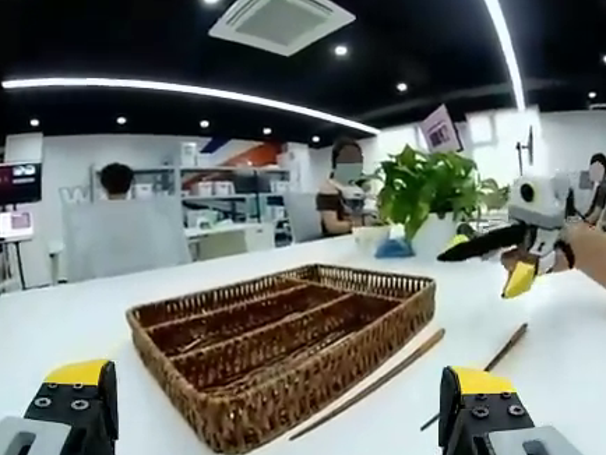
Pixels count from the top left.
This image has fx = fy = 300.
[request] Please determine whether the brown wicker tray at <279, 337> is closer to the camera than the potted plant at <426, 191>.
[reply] Yes.
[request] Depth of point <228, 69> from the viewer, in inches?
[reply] 122.2 in from the camera.
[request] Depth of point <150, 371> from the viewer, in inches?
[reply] Approximately 10.1 in.
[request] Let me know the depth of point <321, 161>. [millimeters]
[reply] 5762 mm or so.
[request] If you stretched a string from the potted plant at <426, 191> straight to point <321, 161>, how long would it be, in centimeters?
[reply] Straight line: 519.6 cm.
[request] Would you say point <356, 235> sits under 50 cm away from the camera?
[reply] No.
